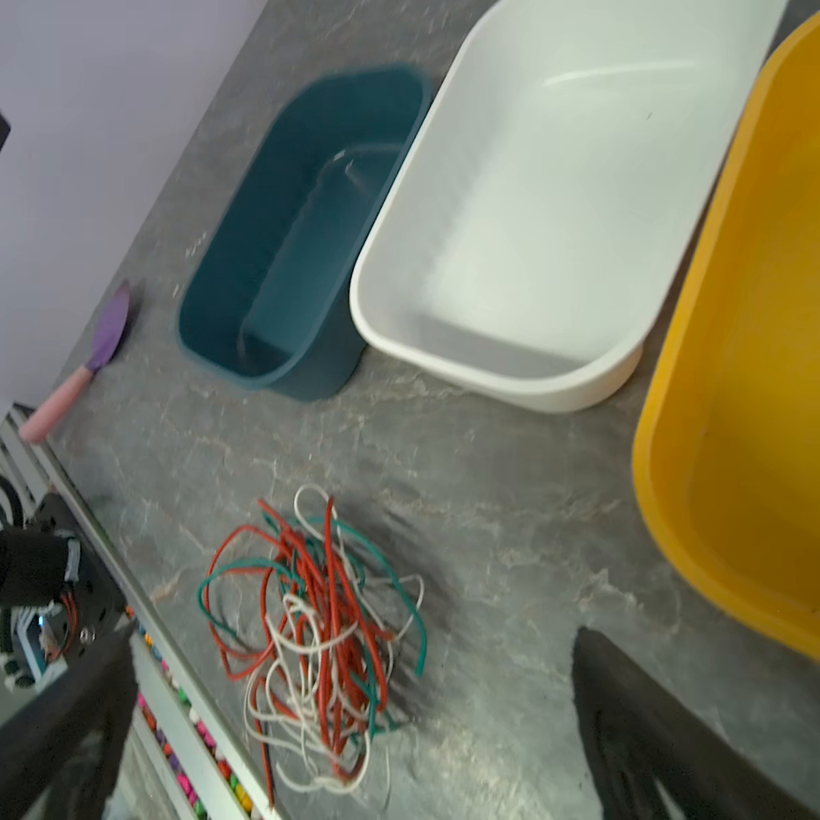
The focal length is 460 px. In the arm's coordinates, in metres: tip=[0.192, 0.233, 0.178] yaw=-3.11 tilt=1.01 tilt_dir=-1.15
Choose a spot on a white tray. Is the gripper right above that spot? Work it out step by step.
White tray: at (516, 268)
Going straight down, the gripper lands at: (529, 635)
Offset right in the picture ≈ 0.025 m (as if seen from straight overhead; perspective puts the point's pixel left of the landing spot)
Offset up in the picture ≈ 0.198 m
Picture right, in the arm's axes = (cos(yaw), sin(yaw)) = (cos(-3.11), sin(-3.11)) = (-1.000, -0.032)
Picture up, in the arm's axes = (-sin(yaw), cos(yaw)) = (0.032, -1.000)
Move = offset right × picture right + offset up × picture up = 0.025 × (-1.000, -0.032) + 0.198 × (0.032, -1.000) = (-0.019, -0.199) m
New position = tip + move = (0.192, 0.233) + (-0.019, -0.199) = (0.173, 0.034) m
Distance to move = √((-0.019)² + (-0.199)²) = 0.200 m
Lined up (within 0.02 m)? 0.200 ≥ 0.02, so no
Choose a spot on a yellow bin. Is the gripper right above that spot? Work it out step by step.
Yellow bin: at (816, 459)
Going straight down, the gripper lands at: (529, 635)
Offset right in the picture ≈ 0.126 m
Offset up in the picture ≈ 0.061 m
Picture right, in the arm's axes = (cos(yaw), sin(yaw)) = (cos(-3.11), sin(-3.11)) = (-1.000, -0.032)
Picture up, in the arm's axes = (-sin(yaw), cos(yaw)) = (0.032, -1.000)
Move = offset right × picture right + offset up × picture up = 0.126 × (-1.000, -0.032) + 0.061 × (0.032, -1.000) = (-0.124, -0.065) m
New position = tip + move = (0.192, 0.233) + (-0.124, -0.065) = (0.068, 0.168) m
Distance to move = √((-0.124)² + (-0.065)²) = 0.140 m
Lined up (within 0.02 m)? 0.140 ≥ 0.02, so no
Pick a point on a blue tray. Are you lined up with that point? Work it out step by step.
Blue tray: at (265, 326)
Going straight down, the gripper lands at: (529, 635)
Offset right in the picture ≈ -0.190 m
Offset up in the picture ≈ 0.232 m
Picture right, in the arm's axes = (cos(yaw), sin(yaw)) = (cos(-3.11), sin(-3.11)) = (-1.000, -0.032)
Picture up, in the arm's axes = (-sin(yaw), cos(yaw)) = (0.032, -1.000)
Move = offset right × picture right + offset up × picture up = -0.190 × (-1.000, -0.032) + 0.232 × (0.032, -1.000) = (0.197, -0.226) m
New position = tip + move = (0.192, 0.233) + (0.197, -0.226) = (0.389, 0.007) m
Distance to move = √(0.197² + (-0.226)²) = 0.300 m
Lined up (within 0.02 m)? 0.300 ≥ 0.02, so no
